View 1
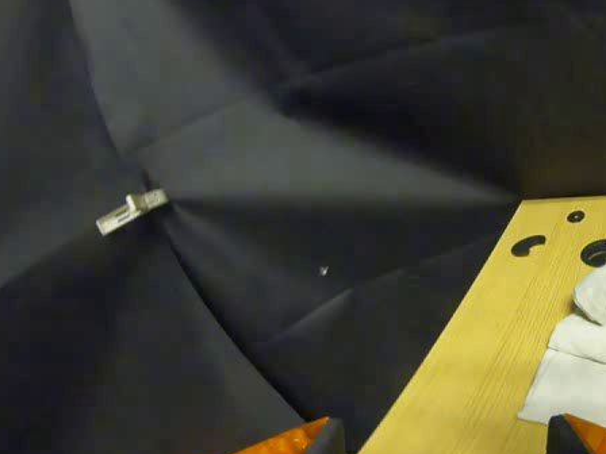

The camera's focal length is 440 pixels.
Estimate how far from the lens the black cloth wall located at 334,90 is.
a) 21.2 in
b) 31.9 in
a

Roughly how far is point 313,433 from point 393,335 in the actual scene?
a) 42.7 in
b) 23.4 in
b

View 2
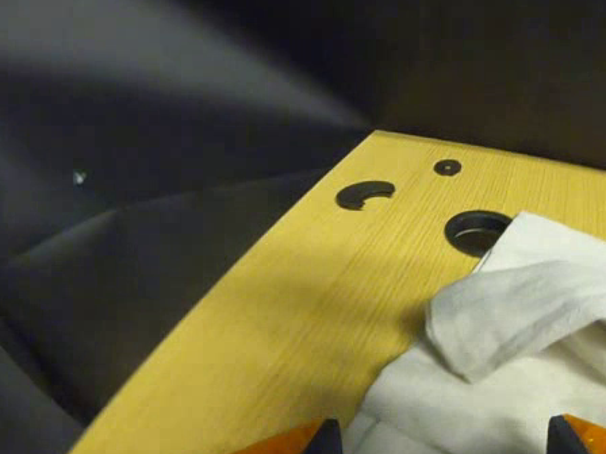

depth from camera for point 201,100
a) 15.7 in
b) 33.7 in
a

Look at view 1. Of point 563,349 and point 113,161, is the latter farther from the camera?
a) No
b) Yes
b

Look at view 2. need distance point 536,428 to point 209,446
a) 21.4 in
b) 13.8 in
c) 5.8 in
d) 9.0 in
c

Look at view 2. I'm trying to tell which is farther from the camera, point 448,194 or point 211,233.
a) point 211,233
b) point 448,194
a

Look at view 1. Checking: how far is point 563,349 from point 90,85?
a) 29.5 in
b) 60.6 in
a

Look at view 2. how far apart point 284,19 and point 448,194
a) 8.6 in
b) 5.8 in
a

